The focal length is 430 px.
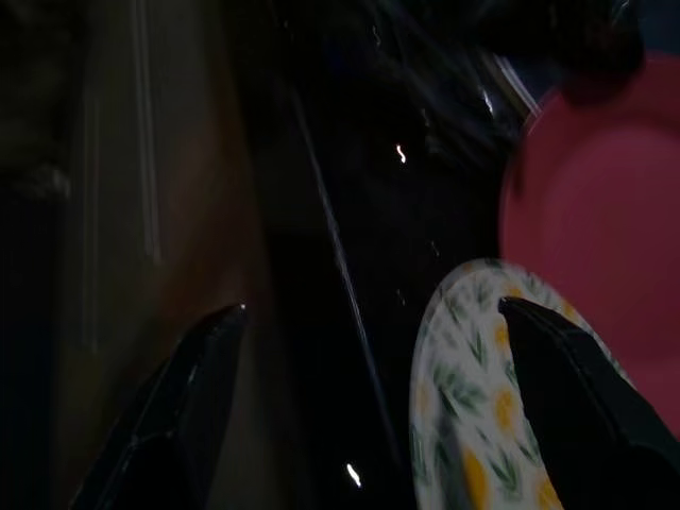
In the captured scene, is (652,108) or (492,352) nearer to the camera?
(492,352)

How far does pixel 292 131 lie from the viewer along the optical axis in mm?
212

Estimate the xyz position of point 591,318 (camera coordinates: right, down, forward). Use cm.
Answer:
(14.2, 4.0, 23.9)

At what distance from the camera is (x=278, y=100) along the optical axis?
221 millimetres

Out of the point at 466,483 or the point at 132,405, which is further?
the point at 466,483

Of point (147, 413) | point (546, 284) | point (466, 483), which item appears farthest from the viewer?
point (546, 284)

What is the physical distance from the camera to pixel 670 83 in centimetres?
25.3

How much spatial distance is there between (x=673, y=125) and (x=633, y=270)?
3.64 inches

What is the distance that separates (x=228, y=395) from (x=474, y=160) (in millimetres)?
180

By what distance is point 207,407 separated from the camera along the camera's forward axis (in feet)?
0.268

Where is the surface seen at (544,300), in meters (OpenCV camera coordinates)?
(0.102, 0.027, 0.210)

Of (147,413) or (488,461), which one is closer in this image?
(147,413)

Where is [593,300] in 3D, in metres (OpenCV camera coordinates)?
(0.146, 0.031, 0.243)

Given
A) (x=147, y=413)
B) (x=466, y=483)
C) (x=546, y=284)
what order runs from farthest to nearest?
1. (x=546, y=284)
2. (x=466, y=483)
3. (x=147, y=413)

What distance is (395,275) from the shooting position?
186 millimetres

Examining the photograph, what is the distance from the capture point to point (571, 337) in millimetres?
81

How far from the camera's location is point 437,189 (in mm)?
218

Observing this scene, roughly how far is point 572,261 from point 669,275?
6.5 cm

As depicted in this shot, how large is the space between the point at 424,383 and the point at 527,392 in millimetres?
64

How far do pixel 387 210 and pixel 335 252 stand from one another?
36mm

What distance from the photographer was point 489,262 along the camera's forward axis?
0.615ft

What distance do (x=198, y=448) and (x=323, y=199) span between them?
133 mm

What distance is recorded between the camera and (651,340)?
246 mm
